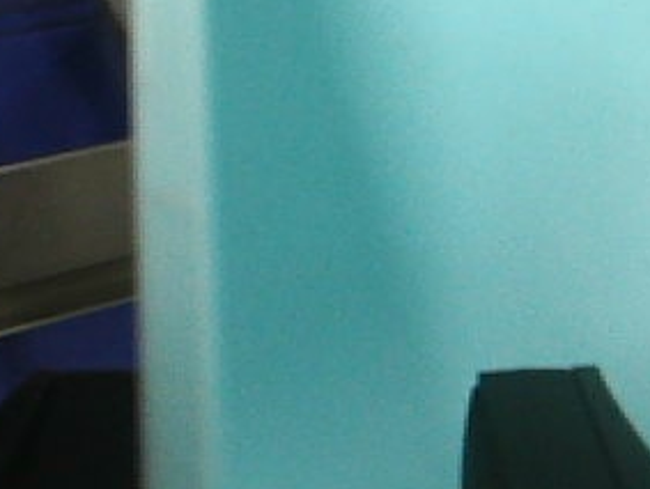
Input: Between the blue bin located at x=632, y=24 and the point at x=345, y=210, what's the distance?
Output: The distance separating the blue bin located at x=632, y=24 and the point at x=345, y=210 is roughly 5.9 cm.
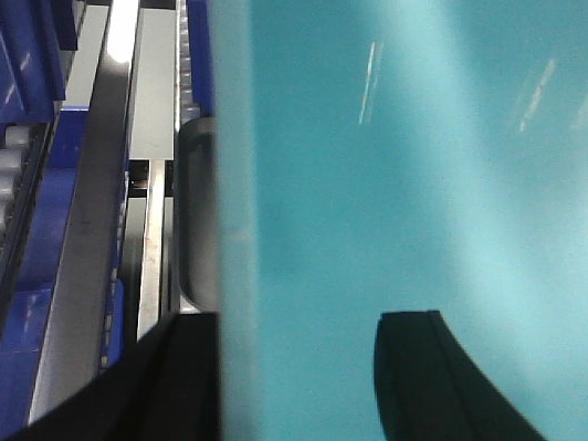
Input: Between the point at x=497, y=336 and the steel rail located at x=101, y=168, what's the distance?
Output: The distance separating the point at x=497, y=336 and the steel rail located at x=101, y=168 is roughly 39.2 cm.
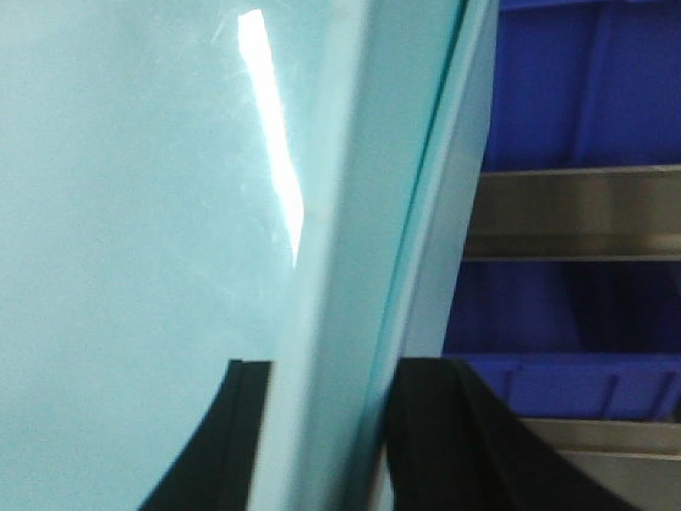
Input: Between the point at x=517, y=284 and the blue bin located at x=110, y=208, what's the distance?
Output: The distance separating the point at x=517, y=284 and the blue bin located at x=110, y=208 is roughly 80.0 cm.
